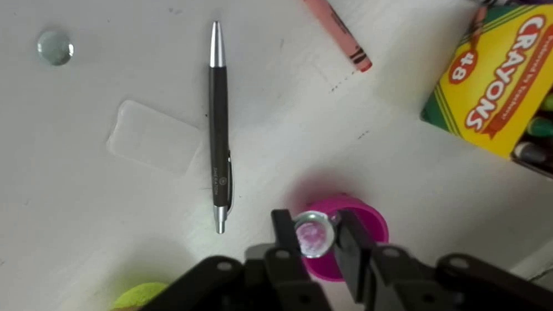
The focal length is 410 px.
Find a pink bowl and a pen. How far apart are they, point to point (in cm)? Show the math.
Pink bowl: at (376, 219), depth ≈ 25.6 cm
Pen: at (218, 131), depth ≈ 25.3 cm
Difference in the image plane ≈ 11.3 cm
Depth difference = 25.6 - 25.3 = 0.3 cm
Distance = √(difference in the image plane² + depth difference²) = √(11.3² + 0.3²) = 11.3 cm
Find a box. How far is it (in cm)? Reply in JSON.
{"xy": [501, 90], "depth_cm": 20.7}
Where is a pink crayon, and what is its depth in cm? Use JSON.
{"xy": [333, 27], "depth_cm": 24.0}
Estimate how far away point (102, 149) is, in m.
0.258
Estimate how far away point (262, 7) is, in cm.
23.4
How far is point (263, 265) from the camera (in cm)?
12.7
